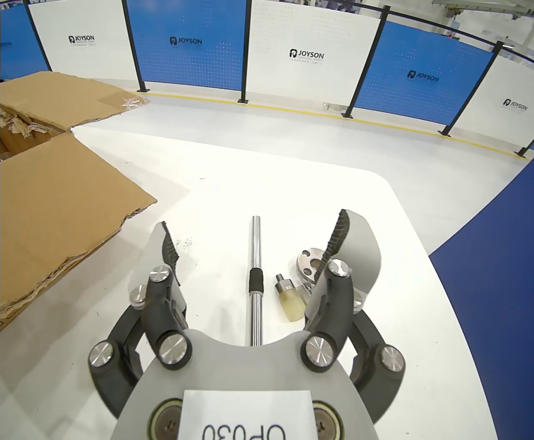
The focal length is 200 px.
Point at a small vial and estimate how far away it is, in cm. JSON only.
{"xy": [288, 298], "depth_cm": 25.1}
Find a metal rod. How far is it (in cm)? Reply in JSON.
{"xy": [257, 249], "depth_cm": 31.2}
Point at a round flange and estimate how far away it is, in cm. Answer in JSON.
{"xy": [307, 260], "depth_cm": 28.5}
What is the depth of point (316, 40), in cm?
208.9
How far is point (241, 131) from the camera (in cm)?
202.4
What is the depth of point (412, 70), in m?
2.105
